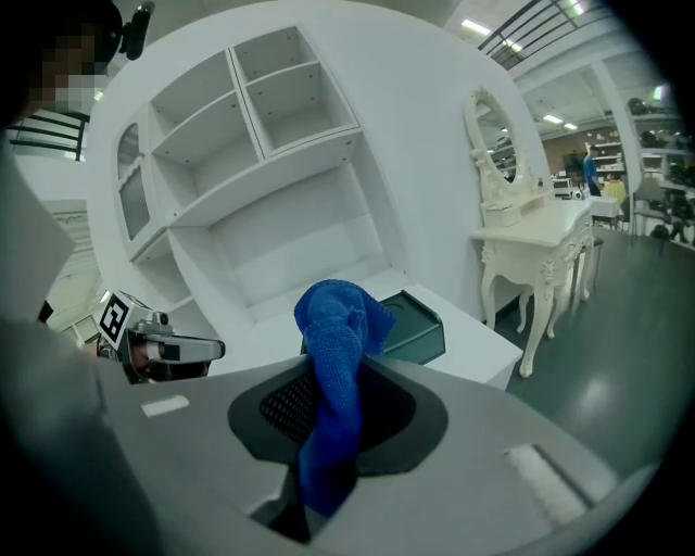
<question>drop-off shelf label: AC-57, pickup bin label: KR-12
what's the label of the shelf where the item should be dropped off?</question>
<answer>it should go to the shelf labelled AC-57.</answer>
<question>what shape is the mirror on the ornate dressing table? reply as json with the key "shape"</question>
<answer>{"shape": "oval"}</answer>
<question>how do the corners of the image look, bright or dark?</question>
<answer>dark, almost black</answer>
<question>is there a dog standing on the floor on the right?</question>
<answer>no, there isn't</answer>
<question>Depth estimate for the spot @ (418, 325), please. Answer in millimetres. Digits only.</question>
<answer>253</answer>
